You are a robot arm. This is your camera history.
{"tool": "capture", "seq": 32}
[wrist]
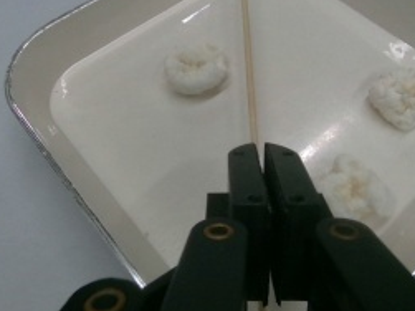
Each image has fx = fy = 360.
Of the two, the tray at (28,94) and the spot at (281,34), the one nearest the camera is the tray at (28,94).
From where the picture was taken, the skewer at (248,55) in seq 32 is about fifteen centimetres away.
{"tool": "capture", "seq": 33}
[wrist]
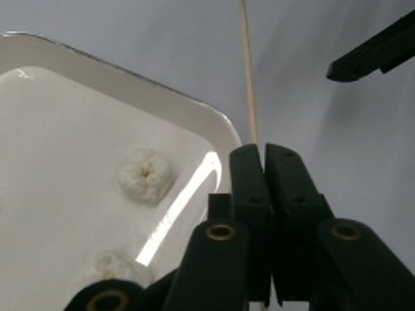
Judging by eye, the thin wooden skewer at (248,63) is nineteen centimetres from the camera.
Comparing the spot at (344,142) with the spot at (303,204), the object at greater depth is the spot at (344,142).
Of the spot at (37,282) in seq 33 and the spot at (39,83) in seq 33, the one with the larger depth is the spot at (39,83) in seq 33.
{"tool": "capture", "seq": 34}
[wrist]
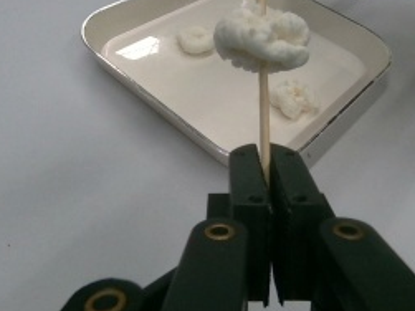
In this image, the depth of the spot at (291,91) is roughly twenty centimetres.
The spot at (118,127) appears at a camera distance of eighteen centimetres.
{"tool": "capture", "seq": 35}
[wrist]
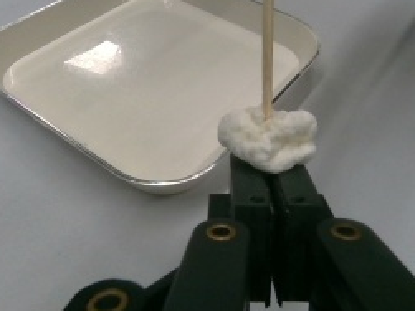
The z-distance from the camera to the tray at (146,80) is twenty centimetres.
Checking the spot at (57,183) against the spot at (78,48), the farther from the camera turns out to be the spot at (78,48).
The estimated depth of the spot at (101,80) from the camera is twenty centimetres.
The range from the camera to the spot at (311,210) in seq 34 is seven centimetres.
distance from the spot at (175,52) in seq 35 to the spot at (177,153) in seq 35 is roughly eight centimetres
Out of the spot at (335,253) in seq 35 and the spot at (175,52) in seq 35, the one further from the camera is the spot at (175,52) in seq 35.
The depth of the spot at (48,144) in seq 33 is seventeen centimetres.
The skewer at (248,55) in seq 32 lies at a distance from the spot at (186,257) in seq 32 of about eleven centimetres.
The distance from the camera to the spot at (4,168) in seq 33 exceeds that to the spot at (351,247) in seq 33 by eleven centimetres.
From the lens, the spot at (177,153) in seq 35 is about seventeen centimetres away.
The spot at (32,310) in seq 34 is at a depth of thirteen centimetres.
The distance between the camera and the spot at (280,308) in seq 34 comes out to thirteen centimetres.
